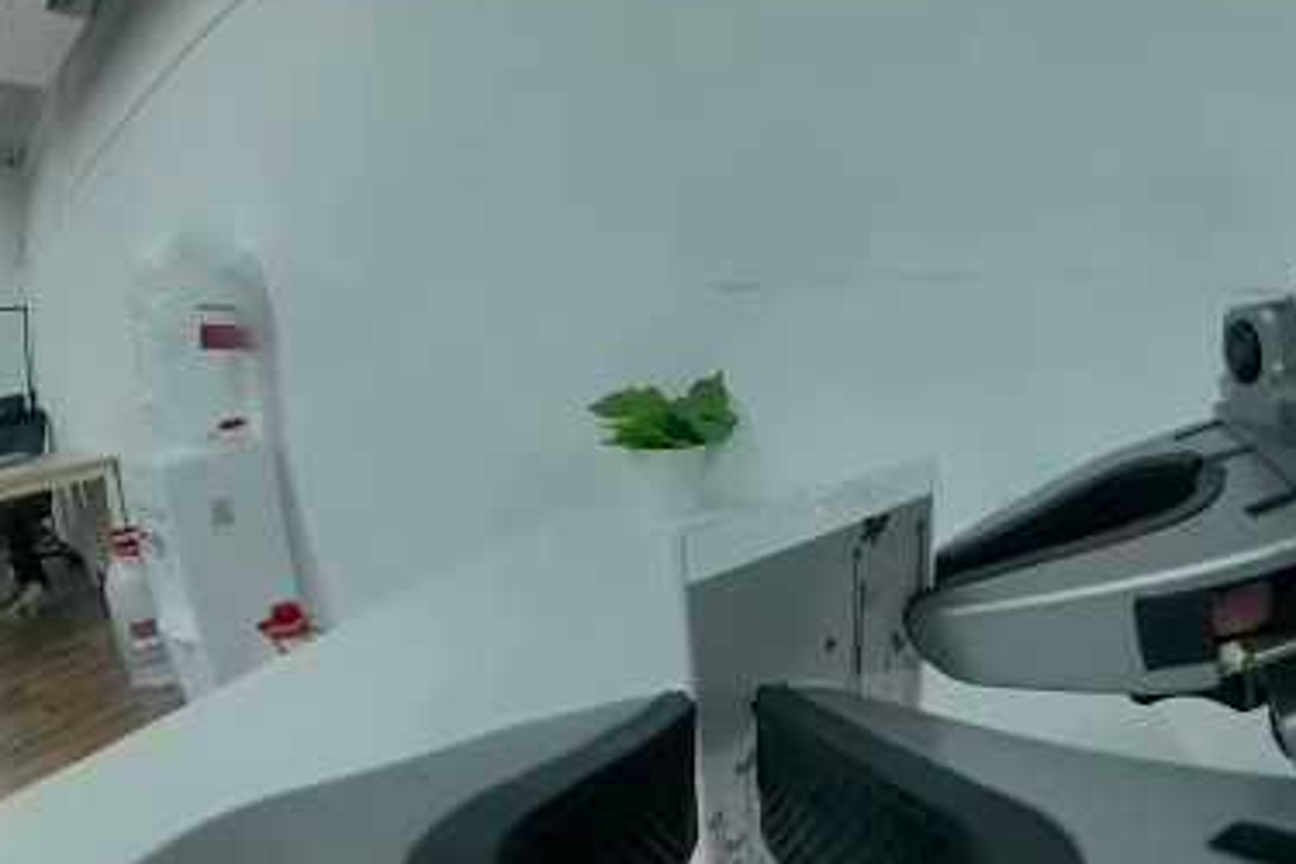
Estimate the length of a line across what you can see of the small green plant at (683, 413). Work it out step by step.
Physical size ≈ 16.2 cm
Opposite edges: (608, 425), (731, 406)
Size in pixels = sqrt((731 - 608)^2 + (425 - 406)^2) = 124 px
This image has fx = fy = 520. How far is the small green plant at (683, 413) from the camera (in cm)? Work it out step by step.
Distance = focal length * physical size / size in pixels = 520 * 16.2 / 124 = 67.9 cm
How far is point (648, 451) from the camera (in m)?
0.650
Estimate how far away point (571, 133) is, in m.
0.694
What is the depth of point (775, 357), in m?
0.679
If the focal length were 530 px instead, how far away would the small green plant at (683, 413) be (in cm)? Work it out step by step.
Distance = focal length * physical size / size in pixels = 530 * 16.2 / 124 = 69.2 cm
